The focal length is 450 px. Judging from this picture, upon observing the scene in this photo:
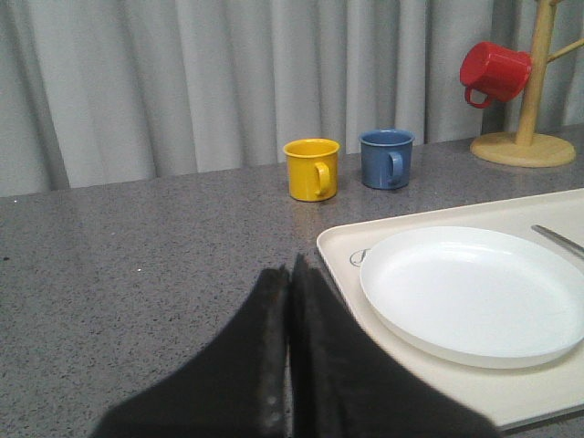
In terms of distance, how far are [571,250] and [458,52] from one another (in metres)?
0.45

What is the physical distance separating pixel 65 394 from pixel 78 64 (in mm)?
501

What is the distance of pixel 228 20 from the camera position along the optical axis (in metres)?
0.70

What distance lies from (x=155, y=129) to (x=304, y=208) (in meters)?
0.31

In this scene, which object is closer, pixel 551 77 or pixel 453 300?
pixel 453 300

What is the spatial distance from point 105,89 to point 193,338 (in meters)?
0.47

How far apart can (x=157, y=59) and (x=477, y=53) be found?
0.50 m

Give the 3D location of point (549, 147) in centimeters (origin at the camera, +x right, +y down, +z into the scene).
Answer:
(42.0, -8.4, 73.8)

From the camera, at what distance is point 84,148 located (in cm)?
71.4

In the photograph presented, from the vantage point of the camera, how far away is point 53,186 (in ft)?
2.44

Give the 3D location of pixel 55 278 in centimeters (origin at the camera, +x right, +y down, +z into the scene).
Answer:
(-25.4, 8.6, 48.3)

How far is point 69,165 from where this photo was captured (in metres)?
0.72

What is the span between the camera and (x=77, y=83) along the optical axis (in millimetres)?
675

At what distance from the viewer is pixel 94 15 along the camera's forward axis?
648 millimetres

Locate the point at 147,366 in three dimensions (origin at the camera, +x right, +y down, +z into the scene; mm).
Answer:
(-114, 131, 353)

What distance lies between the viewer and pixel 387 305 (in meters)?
0.40

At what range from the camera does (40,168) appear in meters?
0.72

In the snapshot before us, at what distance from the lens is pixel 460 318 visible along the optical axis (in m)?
0.38

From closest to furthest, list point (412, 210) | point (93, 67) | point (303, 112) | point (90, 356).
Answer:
point (90, 356) → point (412, 210) → point (93, 67) → point (303, 112)

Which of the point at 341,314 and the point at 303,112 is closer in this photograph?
the point at 341,314

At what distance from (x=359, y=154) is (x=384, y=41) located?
19.6 centimetres

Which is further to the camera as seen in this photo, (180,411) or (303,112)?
(303,112)

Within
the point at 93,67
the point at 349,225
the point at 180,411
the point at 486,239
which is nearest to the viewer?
the point at 180,411
